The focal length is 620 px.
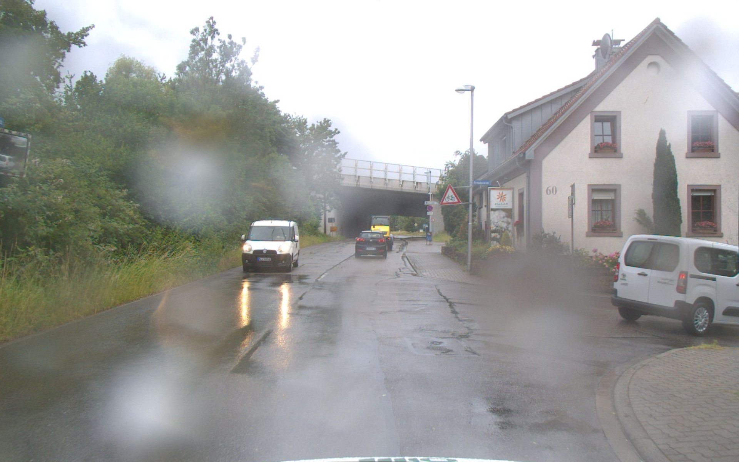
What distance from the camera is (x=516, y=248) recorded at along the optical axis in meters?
26.2

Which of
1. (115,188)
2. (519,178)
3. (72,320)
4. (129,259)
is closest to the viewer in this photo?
(72,320)

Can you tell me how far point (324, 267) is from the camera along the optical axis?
24.0 meters

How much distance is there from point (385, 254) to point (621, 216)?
13.4 meters

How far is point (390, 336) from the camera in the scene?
8949mm

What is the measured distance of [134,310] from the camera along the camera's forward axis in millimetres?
11164

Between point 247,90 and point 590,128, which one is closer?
point 590,128

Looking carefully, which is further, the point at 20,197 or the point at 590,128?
the point at 590,128

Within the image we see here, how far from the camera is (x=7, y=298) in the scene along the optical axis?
28.3 ft

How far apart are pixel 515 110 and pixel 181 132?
14619 millimetres

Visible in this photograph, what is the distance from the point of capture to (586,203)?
23257 mm

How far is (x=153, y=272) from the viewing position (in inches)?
579

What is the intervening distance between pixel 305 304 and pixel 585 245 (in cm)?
1417

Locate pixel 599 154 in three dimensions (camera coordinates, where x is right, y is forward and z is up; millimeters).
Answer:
(8376, 23271, 2593)

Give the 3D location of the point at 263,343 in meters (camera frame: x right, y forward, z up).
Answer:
(-1.45, 8.09, -1.44)

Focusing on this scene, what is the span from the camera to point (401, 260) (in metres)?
31.1

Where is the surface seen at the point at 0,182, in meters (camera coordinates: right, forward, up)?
(-6.48, 10.74, 0.74)

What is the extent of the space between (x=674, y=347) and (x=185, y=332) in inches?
286

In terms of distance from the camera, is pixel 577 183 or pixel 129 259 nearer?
pixel 129 259

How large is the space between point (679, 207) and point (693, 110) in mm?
3889

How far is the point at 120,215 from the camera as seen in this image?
15.8 metres

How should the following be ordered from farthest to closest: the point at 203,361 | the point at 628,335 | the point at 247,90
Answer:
the point at 247,90, the point at 628,335, the point at 203,361

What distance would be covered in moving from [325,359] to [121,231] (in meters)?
9.78
